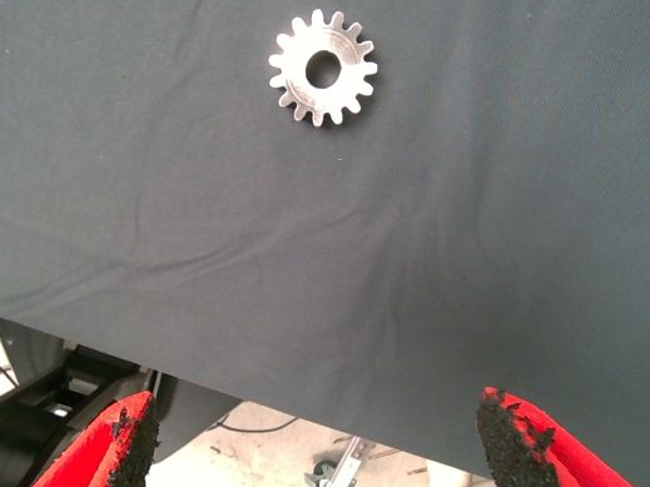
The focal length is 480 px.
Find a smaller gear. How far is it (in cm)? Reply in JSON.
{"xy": [314, 38], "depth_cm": 23.4}
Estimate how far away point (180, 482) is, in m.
1.535
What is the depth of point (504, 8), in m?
0.231
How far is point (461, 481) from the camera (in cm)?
140.1
